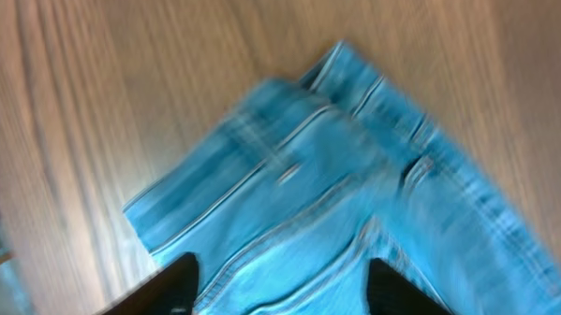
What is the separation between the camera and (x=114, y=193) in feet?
0.851

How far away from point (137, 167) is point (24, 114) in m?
0.109

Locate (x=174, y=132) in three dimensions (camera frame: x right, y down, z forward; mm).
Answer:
(-87, -21, 252)

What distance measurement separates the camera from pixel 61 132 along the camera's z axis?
0.854 feet

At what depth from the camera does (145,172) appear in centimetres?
25.6

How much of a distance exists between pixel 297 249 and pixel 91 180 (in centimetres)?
18.4

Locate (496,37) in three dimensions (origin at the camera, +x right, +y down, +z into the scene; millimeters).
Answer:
(163, -90, 226)

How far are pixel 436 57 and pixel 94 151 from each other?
28.8 centimetres

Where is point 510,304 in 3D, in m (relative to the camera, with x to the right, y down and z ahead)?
(0.185, 0.118, 0.237)

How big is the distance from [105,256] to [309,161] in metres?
0.196

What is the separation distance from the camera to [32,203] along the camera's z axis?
0.874 ft

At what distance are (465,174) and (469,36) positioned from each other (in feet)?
0.344

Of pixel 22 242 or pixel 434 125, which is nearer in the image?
pixel 434 125

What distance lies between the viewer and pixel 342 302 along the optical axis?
0.239 m

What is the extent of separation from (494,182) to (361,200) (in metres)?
0.104

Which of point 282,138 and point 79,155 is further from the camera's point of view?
point 79,155

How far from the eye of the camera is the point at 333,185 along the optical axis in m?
0.233

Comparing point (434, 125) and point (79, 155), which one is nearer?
point (434, 125)

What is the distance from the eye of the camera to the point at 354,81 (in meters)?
0.236

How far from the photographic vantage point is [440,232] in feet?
0.780

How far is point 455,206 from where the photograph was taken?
236 mm
